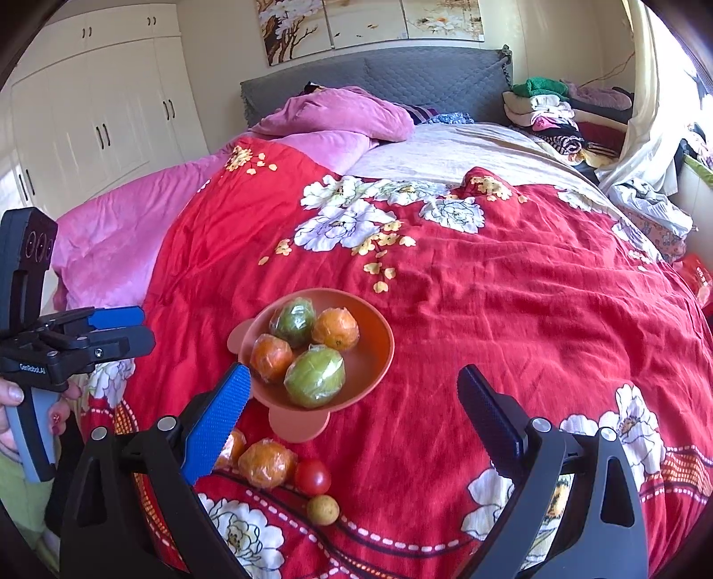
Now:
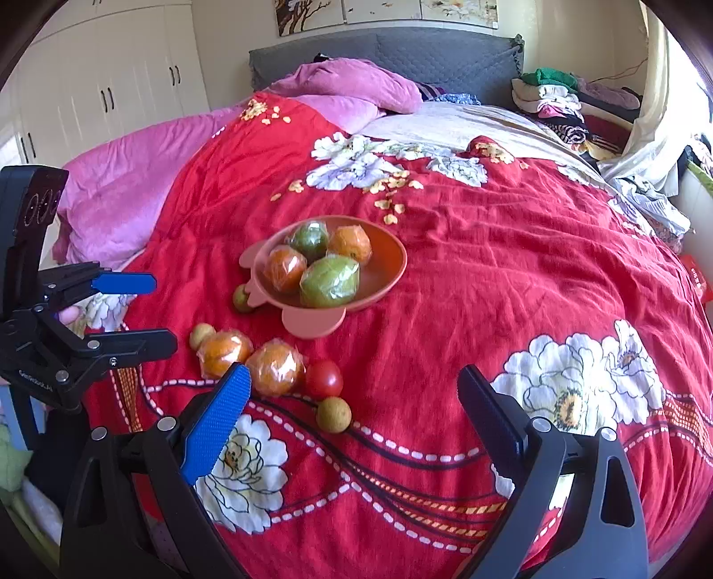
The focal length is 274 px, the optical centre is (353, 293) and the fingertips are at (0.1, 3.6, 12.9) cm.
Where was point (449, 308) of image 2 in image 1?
[437, 403]
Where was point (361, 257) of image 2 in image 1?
[347, 343]
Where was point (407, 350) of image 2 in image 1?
[392, 450]
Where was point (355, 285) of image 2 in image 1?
[341, 380]
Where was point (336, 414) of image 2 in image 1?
[323, 513]
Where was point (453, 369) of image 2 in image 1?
[437, 469]
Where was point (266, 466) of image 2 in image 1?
[265, 548]
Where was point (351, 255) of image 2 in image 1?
[336, 344]
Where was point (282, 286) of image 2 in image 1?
[268, 378]
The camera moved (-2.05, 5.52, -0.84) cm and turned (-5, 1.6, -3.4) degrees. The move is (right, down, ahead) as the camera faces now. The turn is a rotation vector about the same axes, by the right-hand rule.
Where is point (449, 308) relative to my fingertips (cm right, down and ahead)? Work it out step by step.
Match in image 1: (437, 403)
Lens distortion: too large to triangulate
Depth by eye ≈ 19.6 cm
Right of the camera ≈ 7.2 cm
Down from the camera ≈ 1.1 cm
From the fingertips = (right, down, depth) - fingertips = (7.2, 1.1, 19.6) - (0.1, 3.6, 12.9) = (7.1, -2.5, 6.7) cm
Would the fingertips close on that exact spot? no
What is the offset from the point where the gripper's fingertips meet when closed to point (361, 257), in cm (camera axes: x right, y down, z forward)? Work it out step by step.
Match in image 1: (347, 343)
Lens distortion: small
Without the rotation = (347, 343) rotated by (5, -1.6, 3.4) degrees = (337, 318)
Shift in y = 318 - 257 = 61 px
Pixels from centre = 318 - 293 = 25 px
Depth = (focal length * move down - pixels from centre * move ahead) / shift = (274 * 5.52 - 25 * (-0.84)) / 61 = (1512.48 - (-21)) / 61 = 1533.48 / 61 = 25.1 cm
Right of the camera = (x - centre x) * depth / focal length = (361 - 353) * 25.1 / 274 = 0.7 cm
Down from the camera = (y - centre y) * depth / focal length = (257 - 293) * 25.1 / 274 = -3.3 cm
From the fingertips = (right, down, depth) - fingertips = (0.7, -3.3, 25.1) - (0.1, 3.6, 12.9) = (0.6, -6.9, 12.2) cm
Would the fingertips close on that exact spot? no
